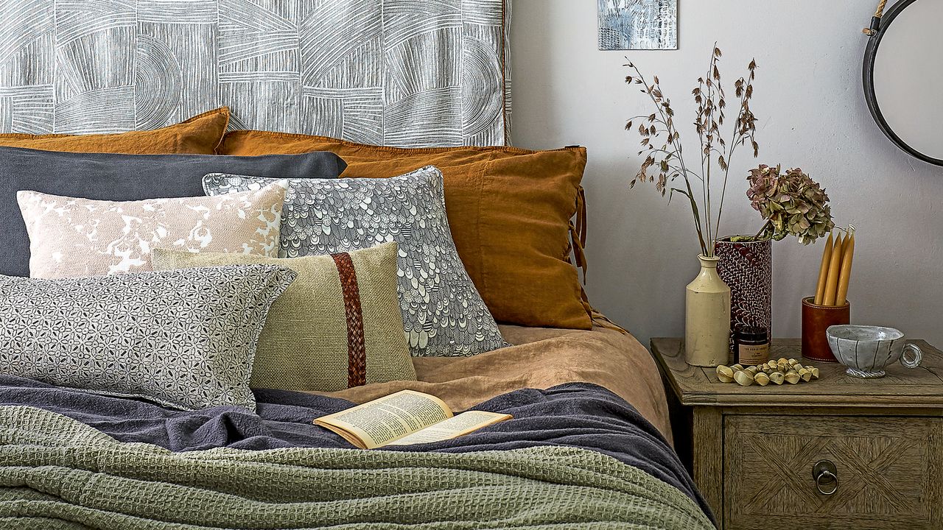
Operator: The rust orange pillow with tie @ (485, 216) and the cream stoneware bottle vase @ (707, 317): which is the larger item?
1) the cream stoneware bottle vase
2) the rust orange pillow with tie
Robot: 2) the rust orange pillow with tie
Operator: Measure the width of the burgundy patterned vase @ (747, 281) from the image.
1) 0.14 metres
2) 0.09 metres
Robot: 2) 0.09 metres
Operator: How wide is the cream stoneware bottle vase @ (707, 317) from the gripper's point of view?
1) 0.18 metres
2) 0.09 metres
Robot: 2) 0.09 metres
